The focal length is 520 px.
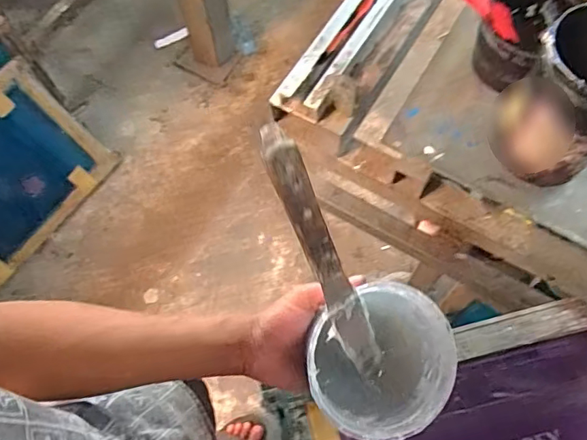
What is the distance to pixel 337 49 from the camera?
2.070ft

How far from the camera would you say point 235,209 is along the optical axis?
4.935 ft

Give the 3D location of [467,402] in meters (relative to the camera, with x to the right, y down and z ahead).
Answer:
(0.212, 0.221, 0.601)

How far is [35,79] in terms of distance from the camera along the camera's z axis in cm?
131.6

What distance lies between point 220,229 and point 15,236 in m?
0.534

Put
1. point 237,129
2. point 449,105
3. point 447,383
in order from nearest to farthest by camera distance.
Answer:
point 447,383 < point 449,105 < point 237,129

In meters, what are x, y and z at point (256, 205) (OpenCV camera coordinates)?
(-0.104, -0.039, 1.512)

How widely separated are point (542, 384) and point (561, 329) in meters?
0.072

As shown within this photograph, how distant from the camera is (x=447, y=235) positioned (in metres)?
0.659

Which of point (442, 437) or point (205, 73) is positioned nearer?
point (442, 437)

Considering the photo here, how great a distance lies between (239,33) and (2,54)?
73.6cm

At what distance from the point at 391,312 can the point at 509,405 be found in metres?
0.249

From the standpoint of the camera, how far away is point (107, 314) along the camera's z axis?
1.445 ft

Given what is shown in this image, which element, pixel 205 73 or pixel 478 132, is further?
pixel 205 73

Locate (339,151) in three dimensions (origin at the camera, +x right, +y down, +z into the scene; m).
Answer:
(0.061, -0.085, 0.656)

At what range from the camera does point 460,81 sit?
25.36 inches

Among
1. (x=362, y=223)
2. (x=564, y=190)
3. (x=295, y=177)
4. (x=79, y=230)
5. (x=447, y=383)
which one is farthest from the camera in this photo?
(x=79, y=230)

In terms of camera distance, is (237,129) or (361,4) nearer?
(361,4)

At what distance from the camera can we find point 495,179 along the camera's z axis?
0.581m

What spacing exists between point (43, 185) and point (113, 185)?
0.582 feet

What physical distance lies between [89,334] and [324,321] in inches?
7.58

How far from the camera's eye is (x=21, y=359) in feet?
1.304

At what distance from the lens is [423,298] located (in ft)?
1.413
